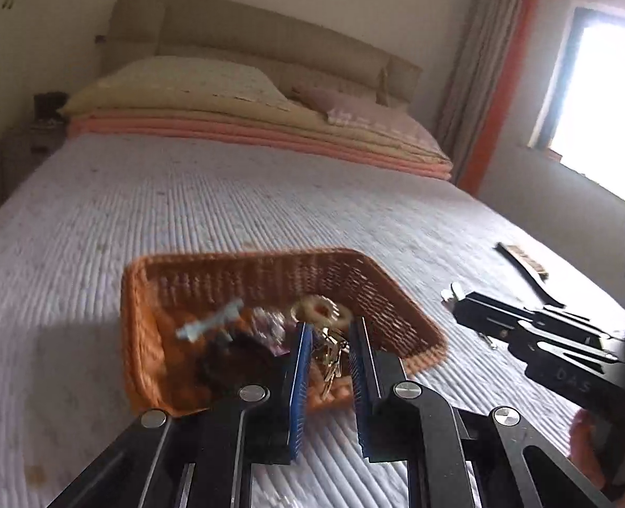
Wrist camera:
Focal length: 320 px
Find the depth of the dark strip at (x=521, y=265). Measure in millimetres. About 756 mm from the camera.
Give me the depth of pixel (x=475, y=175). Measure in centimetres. Roughly 201.1 cm from the viewpoint.
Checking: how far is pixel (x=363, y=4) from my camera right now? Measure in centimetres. About 155.6 cm from the camera.
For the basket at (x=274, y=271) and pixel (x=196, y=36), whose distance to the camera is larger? Pixel (x=196, y=36) is farther.
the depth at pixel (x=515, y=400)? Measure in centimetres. 32.2 cm, roughly.
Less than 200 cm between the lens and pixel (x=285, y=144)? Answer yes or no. yes
